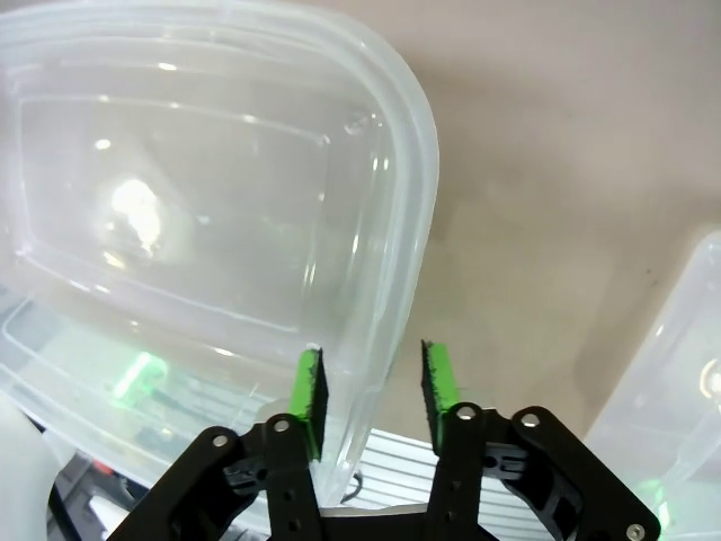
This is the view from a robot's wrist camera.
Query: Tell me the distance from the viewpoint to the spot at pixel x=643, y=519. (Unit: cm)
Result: 6.1 cm
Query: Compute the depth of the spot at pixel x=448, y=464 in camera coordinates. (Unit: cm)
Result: 8.8 cm
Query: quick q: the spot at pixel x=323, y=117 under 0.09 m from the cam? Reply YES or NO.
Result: NO
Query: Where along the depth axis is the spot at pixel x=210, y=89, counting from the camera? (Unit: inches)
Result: 6.7 in
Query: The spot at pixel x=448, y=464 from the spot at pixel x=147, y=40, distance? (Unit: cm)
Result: 22.0 cm
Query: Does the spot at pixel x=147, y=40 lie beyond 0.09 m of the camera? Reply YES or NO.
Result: YES
